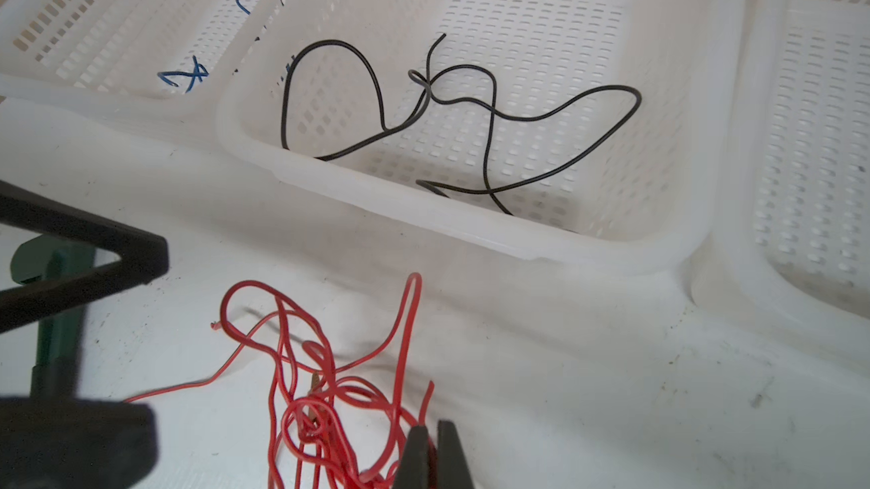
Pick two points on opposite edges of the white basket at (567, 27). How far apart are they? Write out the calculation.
Real size ≈ 26.5 cm
Edge pixels: (250, 53), (727, 123)
Apparent size = √((727 - 250)² + (123 - 53)²) = 482 px
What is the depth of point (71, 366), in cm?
26.7
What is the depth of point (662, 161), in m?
0.170
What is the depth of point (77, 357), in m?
0.274
